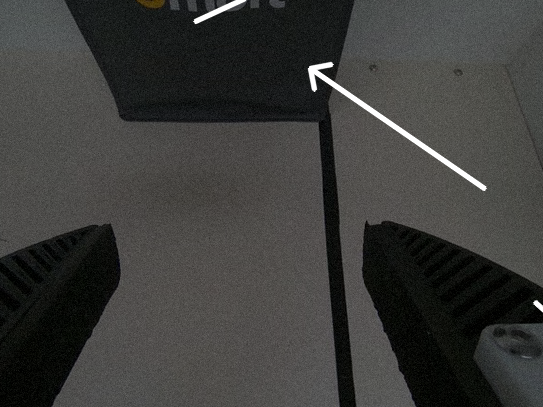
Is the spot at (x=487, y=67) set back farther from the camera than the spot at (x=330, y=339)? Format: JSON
{"answer": true}
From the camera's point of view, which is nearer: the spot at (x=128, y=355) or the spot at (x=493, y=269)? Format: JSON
{"answer": "spot at (x=493, y=269)"}
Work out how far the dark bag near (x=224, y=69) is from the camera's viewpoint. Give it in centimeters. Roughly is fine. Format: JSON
{"answer_cm": 44}
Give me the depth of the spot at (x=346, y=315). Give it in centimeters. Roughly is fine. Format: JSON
{"answer_cm": 42}
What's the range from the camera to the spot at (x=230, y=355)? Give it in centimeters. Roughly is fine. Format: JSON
{"answer_cm": 40}
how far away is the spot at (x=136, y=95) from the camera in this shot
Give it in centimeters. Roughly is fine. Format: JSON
{"answer_cm": 49}
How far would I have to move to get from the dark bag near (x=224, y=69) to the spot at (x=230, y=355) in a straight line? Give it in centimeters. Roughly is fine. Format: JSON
{"answer_cm": 33}
